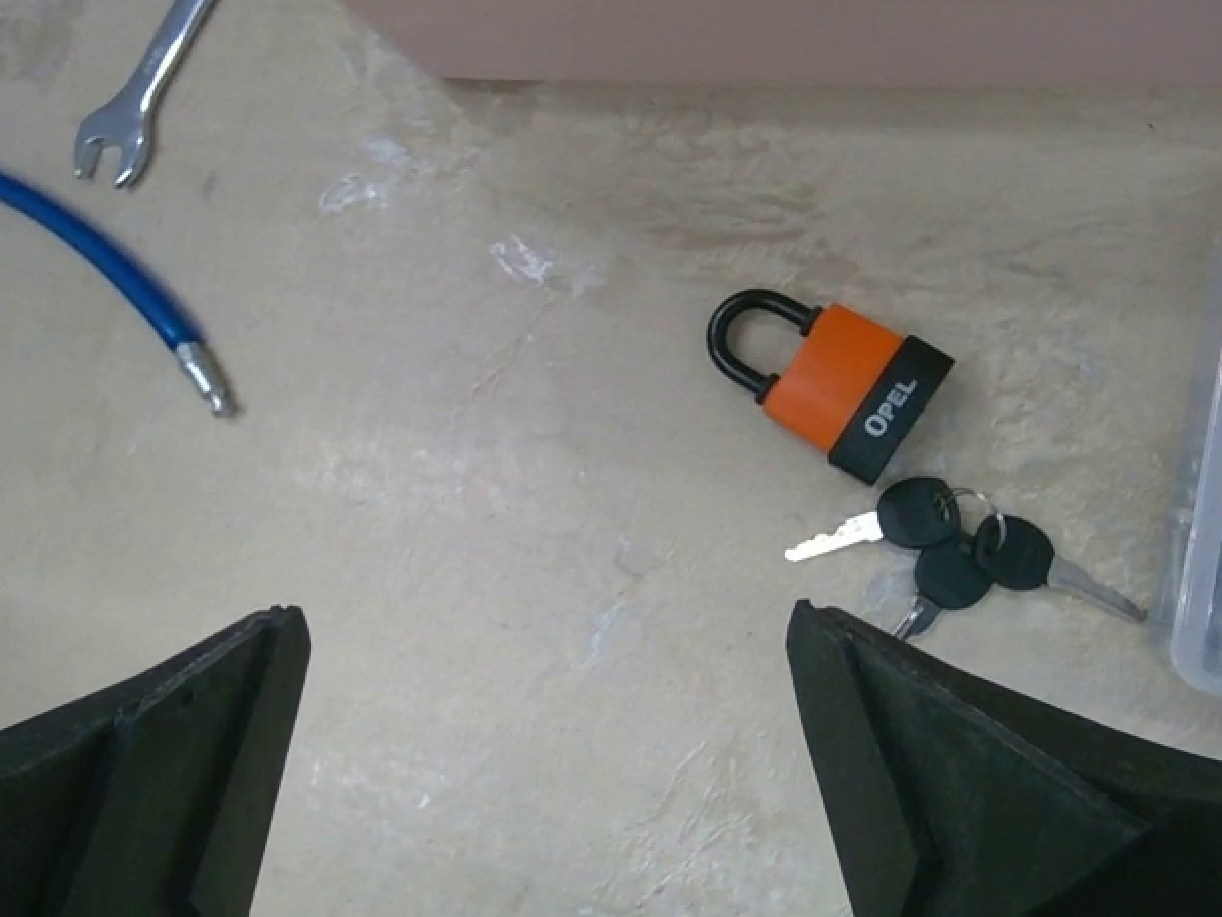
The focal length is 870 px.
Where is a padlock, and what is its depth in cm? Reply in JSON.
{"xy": [847, 396], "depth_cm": 26.6}
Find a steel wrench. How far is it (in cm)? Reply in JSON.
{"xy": [121, 125], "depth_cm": 35.9}
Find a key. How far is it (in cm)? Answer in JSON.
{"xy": [1020, 556], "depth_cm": 26.4}
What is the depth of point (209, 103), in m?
0.354
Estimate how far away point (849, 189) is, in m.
0.290
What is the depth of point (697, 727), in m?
0.292
